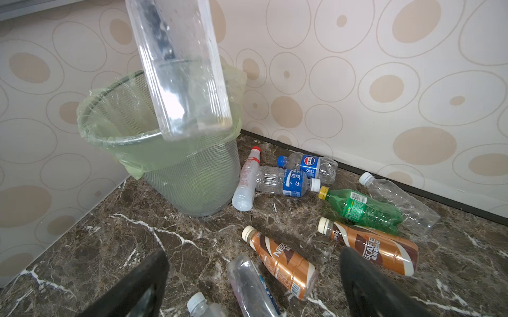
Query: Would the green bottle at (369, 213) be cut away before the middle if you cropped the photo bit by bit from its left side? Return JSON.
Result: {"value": "no"}
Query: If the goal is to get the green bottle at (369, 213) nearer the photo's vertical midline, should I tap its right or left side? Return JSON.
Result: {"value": "right"}
